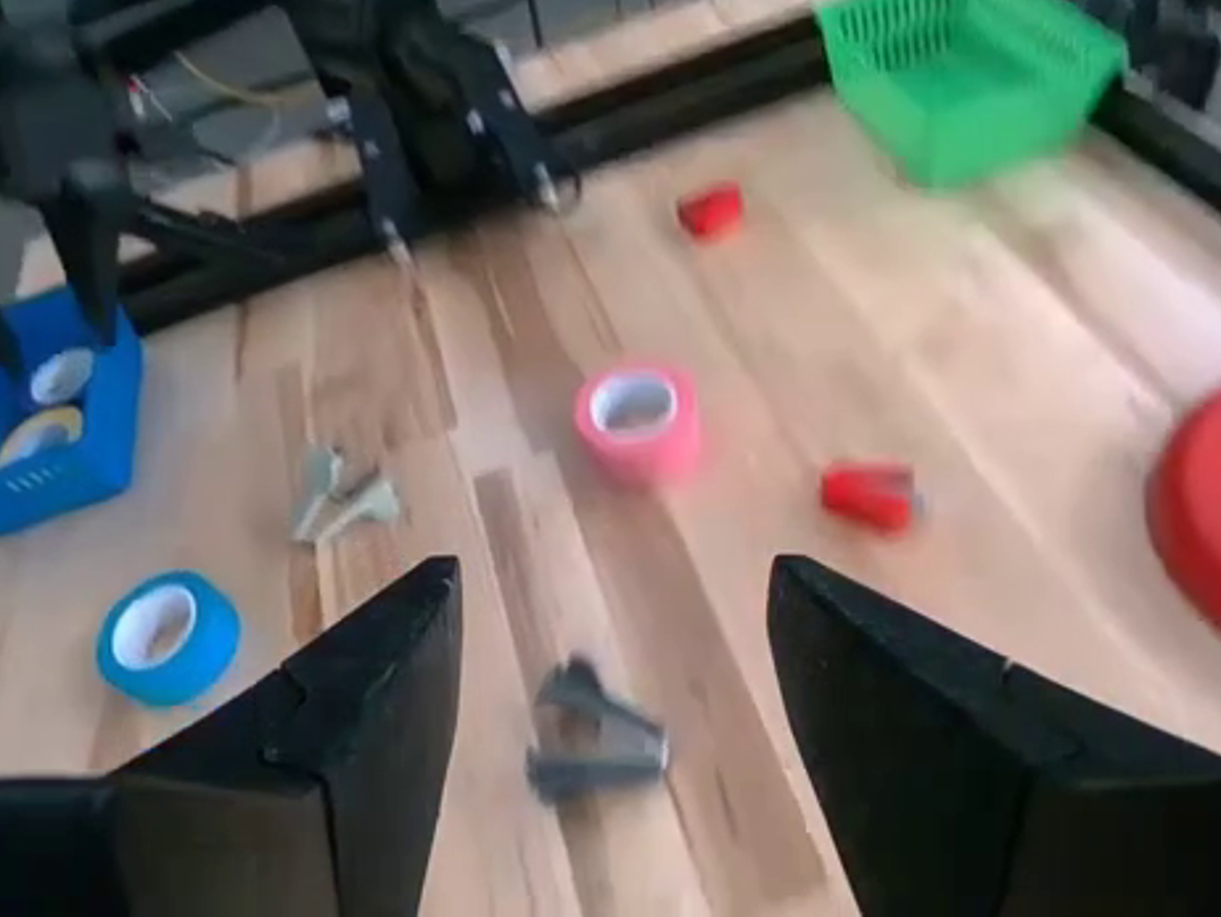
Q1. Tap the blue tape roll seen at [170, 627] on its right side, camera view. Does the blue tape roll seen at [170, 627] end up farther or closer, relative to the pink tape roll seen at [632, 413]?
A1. farther

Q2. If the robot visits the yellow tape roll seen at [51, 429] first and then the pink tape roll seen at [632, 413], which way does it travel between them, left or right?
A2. right

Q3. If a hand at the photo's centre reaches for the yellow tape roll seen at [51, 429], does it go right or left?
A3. left

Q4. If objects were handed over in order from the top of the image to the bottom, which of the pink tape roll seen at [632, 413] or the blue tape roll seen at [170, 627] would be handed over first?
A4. the pink tape roll

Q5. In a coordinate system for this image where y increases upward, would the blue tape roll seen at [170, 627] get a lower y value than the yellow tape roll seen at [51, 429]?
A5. yes

